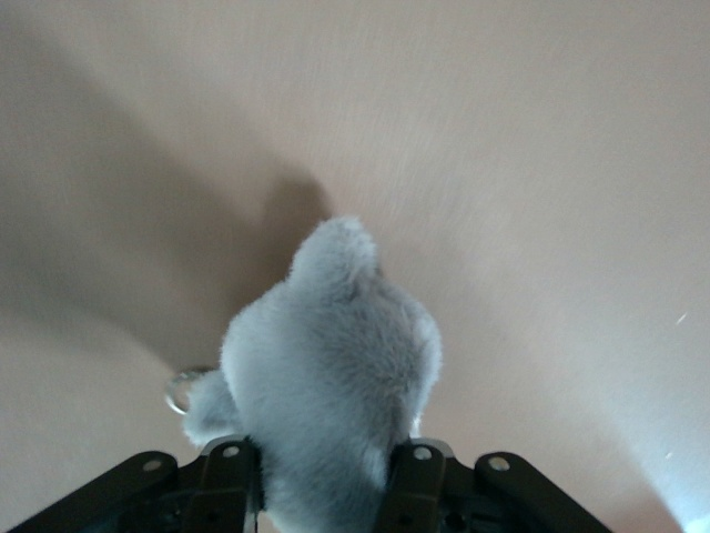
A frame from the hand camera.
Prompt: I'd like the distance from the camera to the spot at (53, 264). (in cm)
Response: 13.5

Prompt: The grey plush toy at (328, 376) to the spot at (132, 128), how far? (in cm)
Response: 9.0

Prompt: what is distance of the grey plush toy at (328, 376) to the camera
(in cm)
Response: 11.8

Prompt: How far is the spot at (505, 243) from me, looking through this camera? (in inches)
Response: 6.7

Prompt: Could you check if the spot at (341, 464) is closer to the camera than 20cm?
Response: yes

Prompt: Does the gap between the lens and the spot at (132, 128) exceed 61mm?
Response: yes

